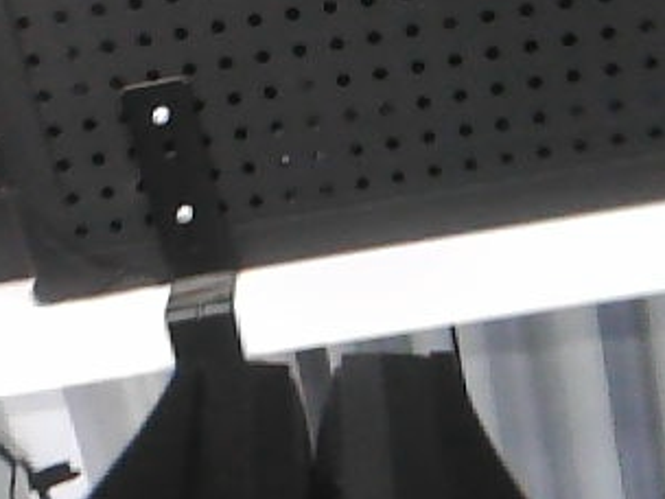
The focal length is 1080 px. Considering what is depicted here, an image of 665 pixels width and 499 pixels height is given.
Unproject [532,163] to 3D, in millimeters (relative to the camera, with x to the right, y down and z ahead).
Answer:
(87, -38, 468)

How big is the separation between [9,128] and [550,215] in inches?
9.41

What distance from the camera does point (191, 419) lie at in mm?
104

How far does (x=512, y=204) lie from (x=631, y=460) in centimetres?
99.2

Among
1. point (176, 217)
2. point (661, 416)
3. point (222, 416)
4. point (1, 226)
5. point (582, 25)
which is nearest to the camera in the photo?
point (222, 416)

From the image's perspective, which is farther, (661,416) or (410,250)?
(661,416)

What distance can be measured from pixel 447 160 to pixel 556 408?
911 millimetres

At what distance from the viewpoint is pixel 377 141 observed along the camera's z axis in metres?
0.46

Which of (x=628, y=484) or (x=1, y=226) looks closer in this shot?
(x=1, y=226)

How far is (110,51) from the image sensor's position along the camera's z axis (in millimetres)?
452

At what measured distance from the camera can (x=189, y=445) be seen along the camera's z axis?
0.10 meters

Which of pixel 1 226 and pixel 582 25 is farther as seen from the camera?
pixel 1 226

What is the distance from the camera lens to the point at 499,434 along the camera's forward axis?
4.286ft

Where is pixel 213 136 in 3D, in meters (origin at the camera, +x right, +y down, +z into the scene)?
(-0.052, -0.049, 0.464)

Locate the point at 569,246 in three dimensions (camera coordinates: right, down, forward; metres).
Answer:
(0.103, -0.002, 0.473)

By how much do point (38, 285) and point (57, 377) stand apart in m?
0.04

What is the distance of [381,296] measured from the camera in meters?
0.47

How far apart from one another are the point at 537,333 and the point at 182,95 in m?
0.90

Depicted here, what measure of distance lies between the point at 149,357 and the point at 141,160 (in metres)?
0.09

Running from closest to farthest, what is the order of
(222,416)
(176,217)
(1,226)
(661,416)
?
(222,416) → (176,217) → (1,226) → (661,416)

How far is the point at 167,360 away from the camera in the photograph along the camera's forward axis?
474 millimetres

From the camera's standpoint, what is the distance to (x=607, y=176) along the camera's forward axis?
1.546 feet

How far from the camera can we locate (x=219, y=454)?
9.8 centimetres
